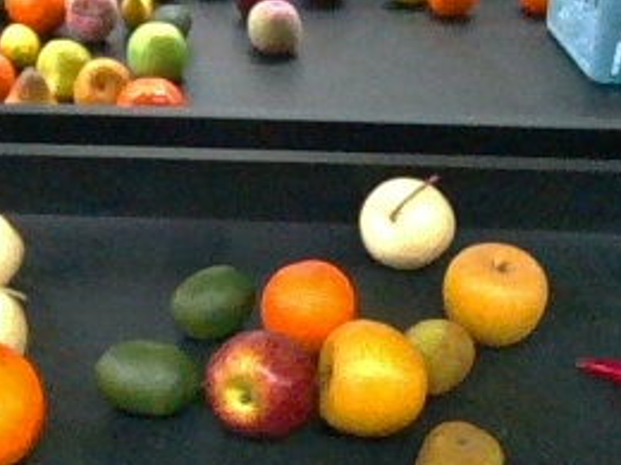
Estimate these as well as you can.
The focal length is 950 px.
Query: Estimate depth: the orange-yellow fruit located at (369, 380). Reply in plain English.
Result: That's 69.1 centimetres.
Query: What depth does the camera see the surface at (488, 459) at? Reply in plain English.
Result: About 65.5 centimetres from the camera.
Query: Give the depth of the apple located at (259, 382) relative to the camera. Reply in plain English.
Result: Estimated at 68.5 centimetres.
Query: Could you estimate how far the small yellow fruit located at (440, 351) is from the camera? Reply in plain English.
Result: About 75.5 centimetres.
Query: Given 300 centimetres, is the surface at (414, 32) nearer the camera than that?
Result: Yes
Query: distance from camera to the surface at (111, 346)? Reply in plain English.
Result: Around 79.6 centimetres.
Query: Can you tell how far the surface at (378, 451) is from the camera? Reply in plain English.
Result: 70.7 centimetres or so.
